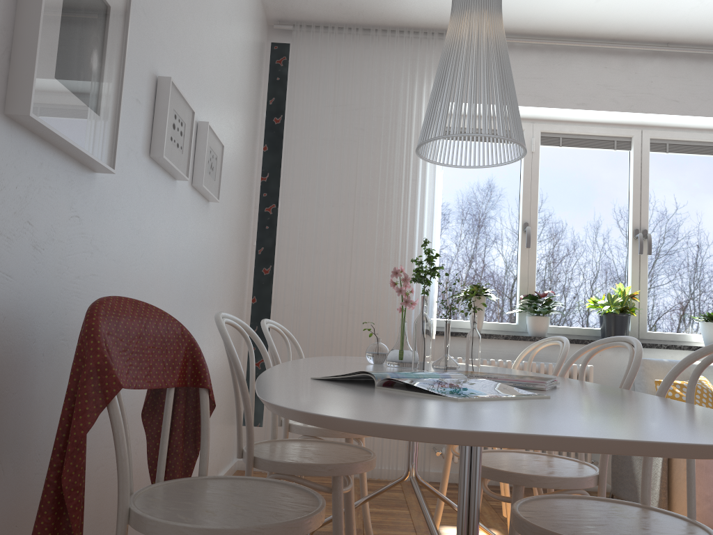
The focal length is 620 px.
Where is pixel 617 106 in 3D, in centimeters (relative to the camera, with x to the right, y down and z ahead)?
(173, -114, 408)

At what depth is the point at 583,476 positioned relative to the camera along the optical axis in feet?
5.65

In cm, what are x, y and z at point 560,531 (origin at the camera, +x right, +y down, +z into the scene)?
(40, 49, 120)

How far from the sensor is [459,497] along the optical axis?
1221mm

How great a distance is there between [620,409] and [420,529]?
2.06m

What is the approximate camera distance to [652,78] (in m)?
4.10

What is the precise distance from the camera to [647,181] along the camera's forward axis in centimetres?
426

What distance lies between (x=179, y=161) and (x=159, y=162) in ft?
0.42

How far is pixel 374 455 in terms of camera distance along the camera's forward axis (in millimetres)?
1838

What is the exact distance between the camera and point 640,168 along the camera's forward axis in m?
4.27

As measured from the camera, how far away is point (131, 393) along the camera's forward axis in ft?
6.48

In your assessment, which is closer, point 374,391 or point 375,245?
point 374,391

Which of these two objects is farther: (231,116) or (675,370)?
(231,116)

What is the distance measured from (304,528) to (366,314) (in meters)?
2.71

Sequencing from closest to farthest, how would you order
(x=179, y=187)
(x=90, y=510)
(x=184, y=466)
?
(x=184, y=466) → (x=90, y=510) → (x=179, y=187)

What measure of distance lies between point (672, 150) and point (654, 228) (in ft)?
1.88

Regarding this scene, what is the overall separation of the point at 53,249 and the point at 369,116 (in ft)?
9.36

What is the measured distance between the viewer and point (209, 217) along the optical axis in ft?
9.36

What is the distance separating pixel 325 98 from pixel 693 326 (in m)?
2.91

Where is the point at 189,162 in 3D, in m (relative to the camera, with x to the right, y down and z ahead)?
(-0.63, -0.43, 2.32)

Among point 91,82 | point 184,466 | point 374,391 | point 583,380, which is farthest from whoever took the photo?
point 583,380

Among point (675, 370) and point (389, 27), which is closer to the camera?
point (675, 370)

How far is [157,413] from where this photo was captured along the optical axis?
1.51 m
